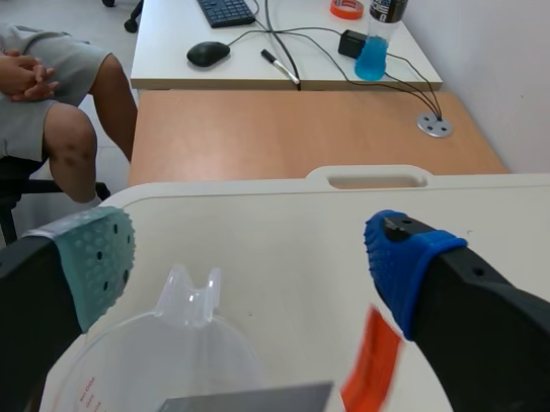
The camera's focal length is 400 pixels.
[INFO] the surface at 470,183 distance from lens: 0.39 m
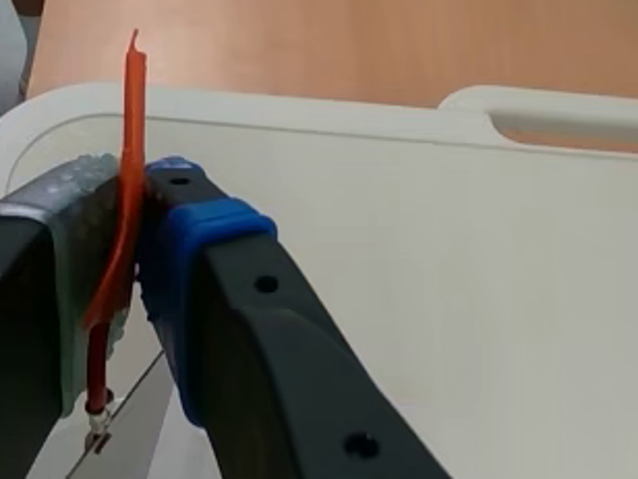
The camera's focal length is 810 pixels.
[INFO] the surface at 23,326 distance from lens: 0.09 m
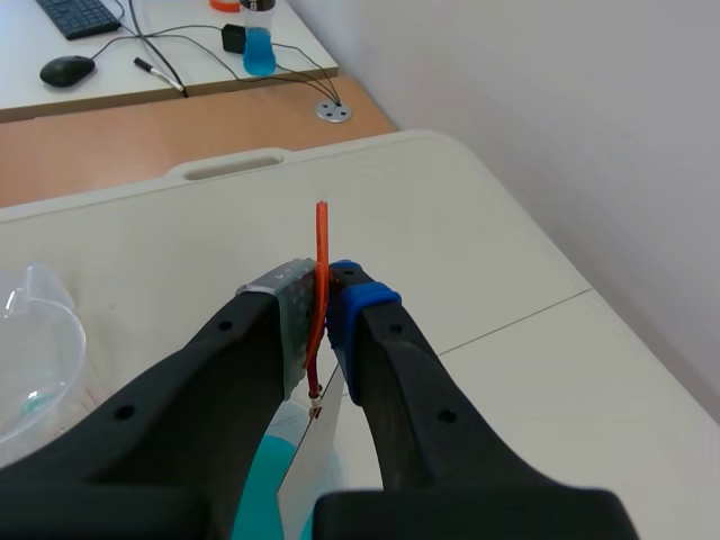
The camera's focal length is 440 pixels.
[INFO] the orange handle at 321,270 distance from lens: 0.12 m
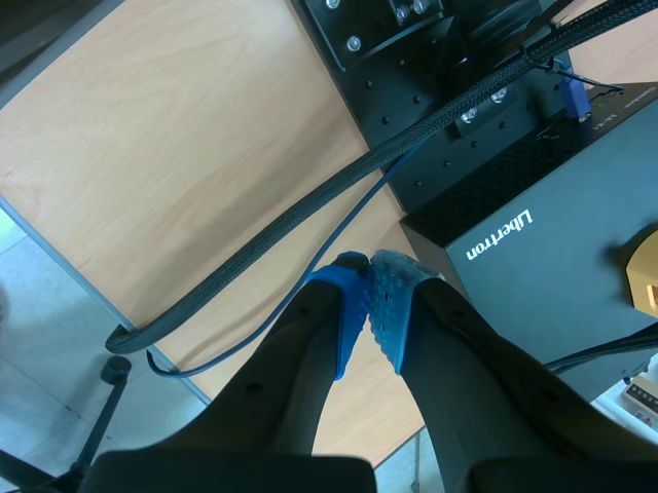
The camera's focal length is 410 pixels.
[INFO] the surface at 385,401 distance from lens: 0.42 m
